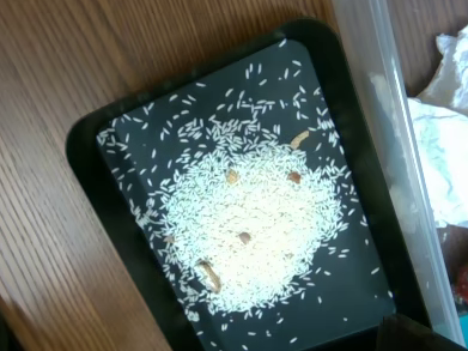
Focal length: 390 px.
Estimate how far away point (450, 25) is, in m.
0.260
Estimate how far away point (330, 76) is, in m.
0.268
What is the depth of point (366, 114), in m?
0.266
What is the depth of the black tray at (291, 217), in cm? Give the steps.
Real span ≈ 20.9 cm
Edge pixels: (139, 287), (381, 176)
Apparent span = √((381 − 139)² + (287 − 176)²) = 266 px
Depth = focal length × real span ÷ apparent span = 390 × 20.9 ÷ 266 = 30.6 cm
